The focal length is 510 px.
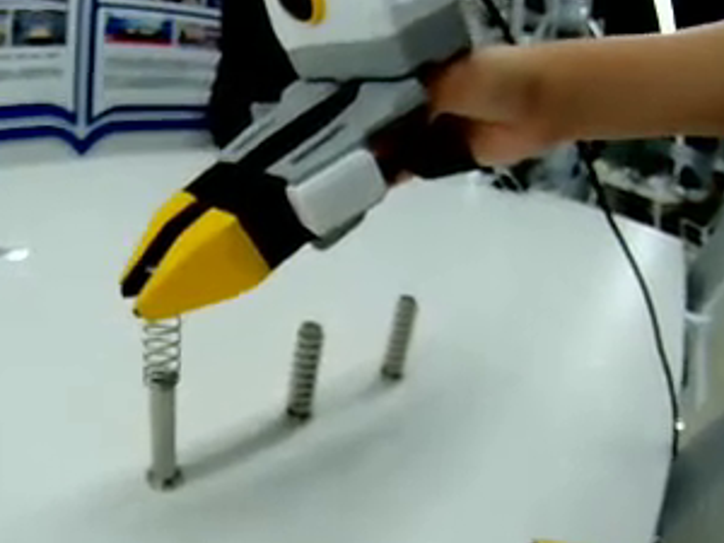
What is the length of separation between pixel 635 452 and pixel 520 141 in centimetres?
23.1

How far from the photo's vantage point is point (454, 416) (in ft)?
1.04

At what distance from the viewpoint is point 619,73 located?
207 mm

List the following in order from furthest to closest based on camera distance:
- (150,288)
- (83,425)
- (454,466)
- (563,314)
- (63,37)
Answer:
(63,37) > (563,314) > (454,466) > (83,425) > (150,288)

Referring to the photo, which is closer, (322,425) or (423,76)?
(423,76)

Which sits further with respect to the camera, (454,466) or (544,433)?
(544,433)

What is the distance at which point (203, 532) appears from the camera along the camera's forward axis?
0.19 metres

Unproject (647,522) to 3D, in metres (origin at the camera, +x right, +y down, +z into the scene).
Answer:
(0.179, 0.137, 0.242)

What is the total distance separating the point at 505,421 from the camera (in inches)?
12.67

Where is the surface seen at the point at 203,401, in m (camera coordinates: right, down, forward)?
(-0.091, 0.077, 0.282)

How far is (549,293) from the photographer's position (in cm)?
60.4

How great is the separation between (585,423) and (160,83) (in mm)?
2506

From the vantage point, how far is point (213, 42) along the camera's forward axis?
8.110 ft

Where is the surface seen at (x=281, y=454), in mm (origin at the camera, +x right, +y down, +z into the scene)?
(-40, 96, 253)

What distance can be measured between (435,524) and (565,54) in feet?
0.75

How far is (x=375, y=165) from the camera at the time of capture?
0.18 meters

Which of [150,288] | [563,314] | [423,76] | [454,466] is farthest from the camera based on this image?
[563,314]

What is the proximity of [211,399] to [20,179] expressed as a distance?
764 mm

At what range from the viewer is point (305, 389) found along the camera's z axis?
279mm

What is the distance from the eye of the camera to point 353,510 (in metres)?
0.23

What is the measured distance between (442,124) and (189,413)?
206mm

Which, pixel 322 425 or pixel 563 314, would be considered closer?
pixel 322 425

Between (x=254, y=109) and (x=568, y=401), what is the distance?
4.580 ft
